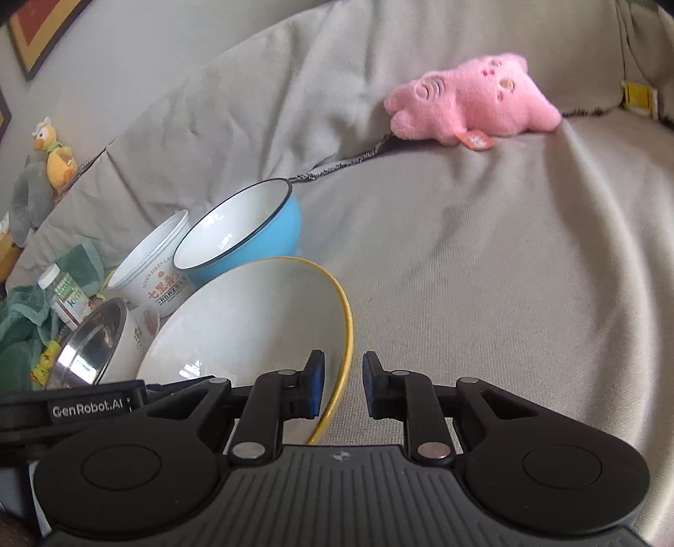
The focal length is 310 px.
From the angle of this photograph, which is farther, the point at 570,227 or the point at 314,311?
the point at 570,227

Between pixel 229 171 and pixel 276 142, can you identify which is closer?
pixel 276 142

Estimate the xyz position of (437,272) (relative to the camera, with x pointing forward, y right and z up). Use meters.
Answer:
(0.226, 0.070, 0.009)

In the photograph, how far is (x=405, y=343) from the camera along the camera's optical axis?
195mm

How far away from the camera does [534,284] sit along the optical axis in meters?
0.180

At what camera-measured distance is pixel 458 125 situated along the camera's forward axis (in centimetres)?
35.9

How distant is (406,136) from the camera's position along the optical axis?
0.400m

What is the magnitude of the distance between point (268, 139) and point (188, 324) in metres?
0.404

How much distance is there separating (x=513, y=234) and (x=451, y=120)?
0.744 feet

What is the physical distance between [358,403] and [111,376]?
7.97 inches

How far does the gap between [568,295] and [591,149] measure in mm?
237

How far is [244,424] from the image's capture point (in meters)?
0.065

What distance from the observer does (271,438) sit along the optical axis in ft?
0.196

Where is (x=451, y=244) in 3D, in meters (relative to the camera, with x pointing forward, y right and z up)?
(0.239, 0.086, 0.031)

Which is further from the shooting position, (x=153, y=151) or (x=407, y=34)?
(x=153, y=151)

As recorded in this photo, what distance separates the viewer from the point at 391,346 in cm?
19.7

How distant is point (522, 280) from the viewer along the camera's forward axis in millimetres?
187

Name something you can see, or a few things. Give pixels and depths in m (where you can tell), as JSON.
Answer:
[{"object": "bottle", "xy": [62, 295]}, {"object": "sofa seat", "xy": [506, 274], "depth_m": 0.197}]
